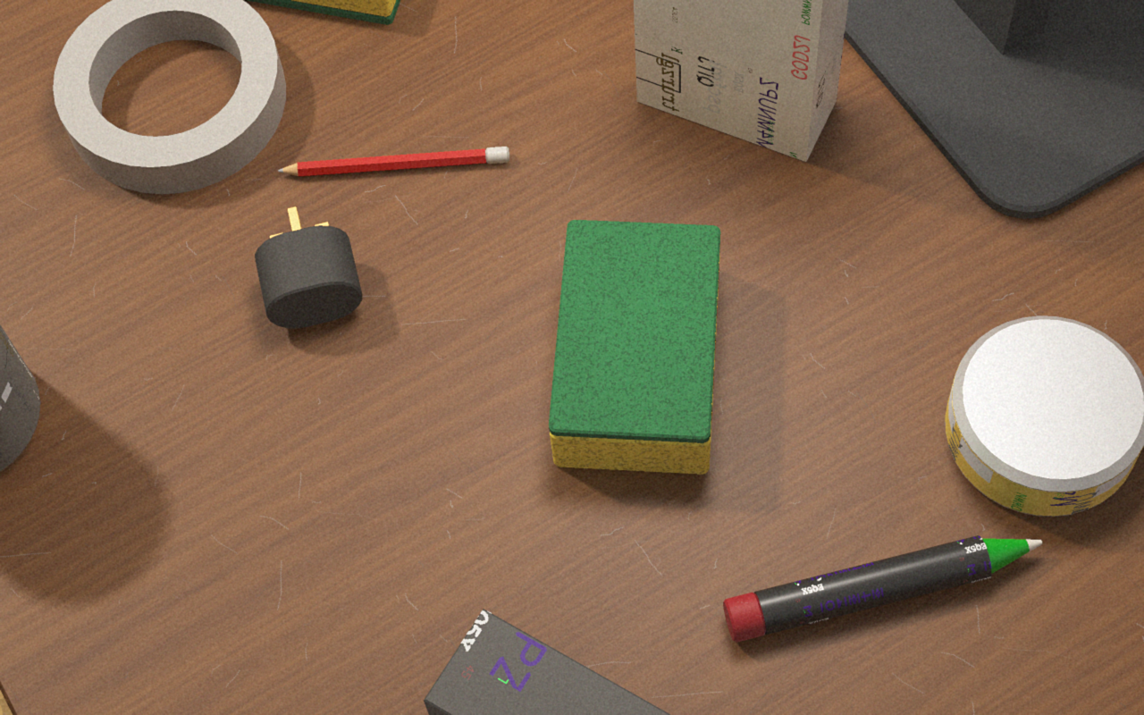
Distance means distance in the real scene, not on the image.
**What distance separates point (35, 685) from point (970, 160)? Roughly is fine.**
19 inches

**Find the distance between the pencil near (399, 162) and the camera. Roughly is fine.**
37 inches

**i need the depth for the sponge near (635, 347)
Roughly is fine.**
34 inches

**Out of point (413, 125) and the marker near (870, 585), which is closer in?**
the marker near (870, 585)

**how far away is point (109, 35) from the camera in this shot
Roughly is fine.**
38 inches

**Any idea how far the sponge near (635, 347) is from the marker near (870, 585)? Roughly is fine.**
6 inches

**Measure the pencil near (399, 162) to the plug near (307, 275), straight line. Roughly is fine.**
4 inches

